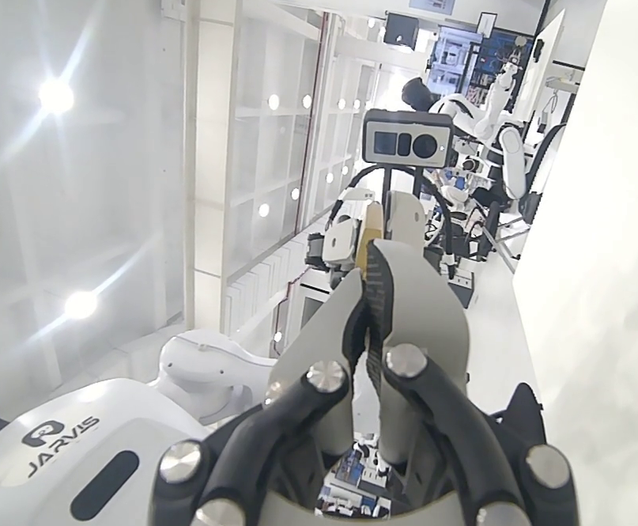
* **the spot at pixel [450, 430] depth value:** 7.2 cm
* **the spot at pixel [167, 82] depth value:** 375.4 cm
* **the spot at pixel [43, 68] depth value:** 287.1 cm
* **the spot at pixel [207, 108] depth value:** 391.9 cm
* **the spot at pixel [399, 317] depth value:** 10.2 cm
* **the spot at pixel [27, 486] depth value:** 32.3 cm
